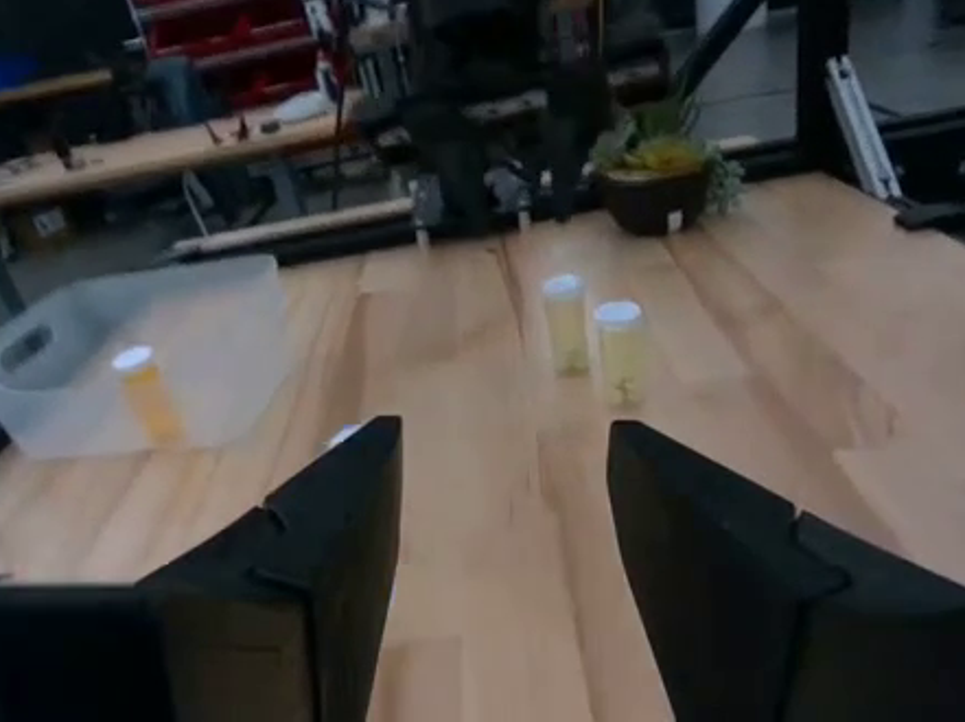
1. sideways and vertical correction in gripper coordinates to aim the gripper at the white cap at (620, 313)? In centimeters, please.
Right 8.1 cm, then down 6.8 cm
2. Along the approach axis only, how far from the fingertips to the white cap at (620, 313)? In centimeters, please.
27.9 cm
